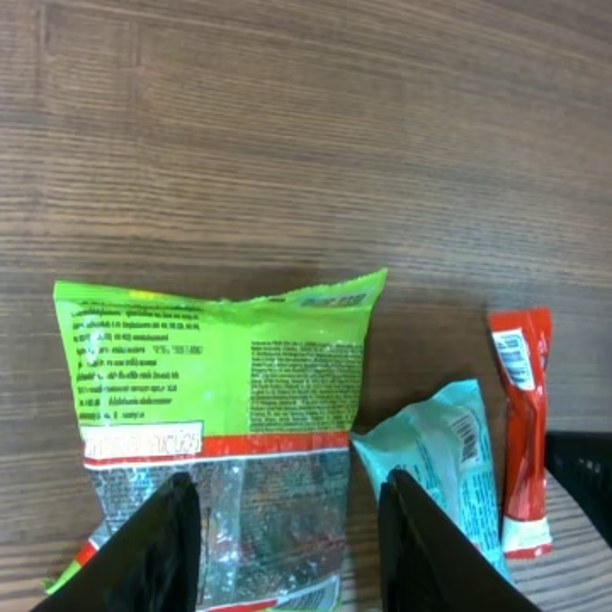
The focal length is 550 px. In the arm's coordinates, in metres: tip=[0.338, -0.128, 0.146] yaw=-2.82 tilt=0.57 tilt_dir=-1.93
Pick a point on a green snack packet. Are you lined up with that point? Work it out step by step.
Green snack packet: at (215, 381)
Where the gripper would land: (166, 387)
Offset right in the picture: about 0.020 m
Offset up in the picture: about 0.001 m
Picture right, in the arm's axes = (cos(yaw), sin(yaw)) = (cos(-2.82), sin(-2.82)) = (-0.949, -0.316)
Picture up, in the arm's axes = (-sin(yaw), cos(yaw)) = (0.316, -0.949)
Move = offset right * picture right + offset up * picture up = 0.020 * (-0.949, -0.316) + 0.001 * (0.316, -0.949) = (-0.019, -0.007) m
Target = tip + move = (0.338, -0.128) + (-0.019, -0.007) = (0.319, -0.135) m
Length of the move = sqrt((-0.019)^2 + (-0.007)^2) = 0.02025 m
Lined up (within 0.02 m)? 0.02025 >= 0.02, so no
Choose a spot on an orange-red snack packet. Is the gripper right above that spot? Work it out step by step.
Orange-red snack packet: at (521, 328)
Where the gripper would land: (166, 387)
Offset right in the picture: about 0.191 m
Offset up in the picture: about 0.019 m
Picture right, in the arm's axes = (cos(yaw), sin(yaw)) = (cos(-2.82), sin(-2.82)) = (-0.949, -0.316)
Picture up, in the arm's axes = (-sin(yaw), cos(yaw)) = (0.316, -0.949)
Move = offset right * picture right + offset up * picture up = 0.191 * (-0.949, -0.316) + 0.019 * (0.316, -0.949) = (-0.175, -0.078) m
Target = tip + move = (0.338, -0.128) + (-0.175, -0.078) = (0.163, -0.206) m
Length of the move = sqrt((-0.175)^2 + (-0.078)^2) = 0.192 m
Lined up (within 0.02 m)? 0.192 >= 0.02, so no
